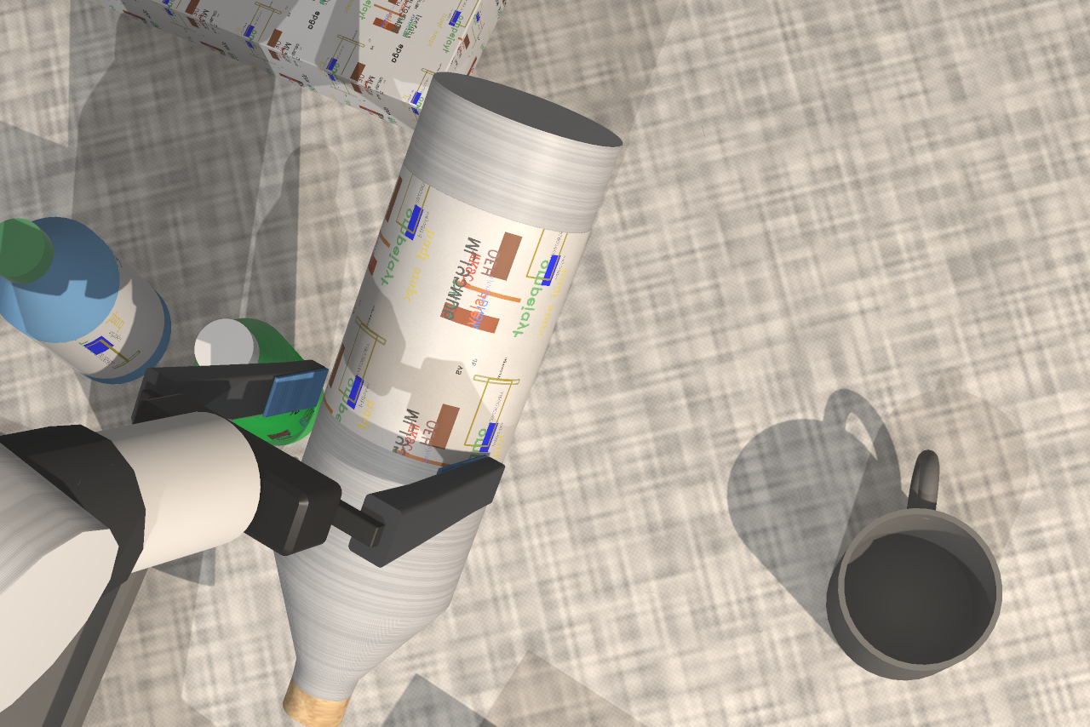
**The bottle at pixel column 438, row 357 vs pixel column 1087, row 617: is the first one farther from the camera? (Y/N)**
N

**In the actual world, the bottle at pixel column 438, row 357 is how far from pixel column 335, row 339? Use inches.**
10.6 in

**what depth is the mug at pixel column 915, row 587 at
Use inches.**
38.7 in

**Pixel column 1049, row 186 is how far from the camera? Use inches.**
40.7 in

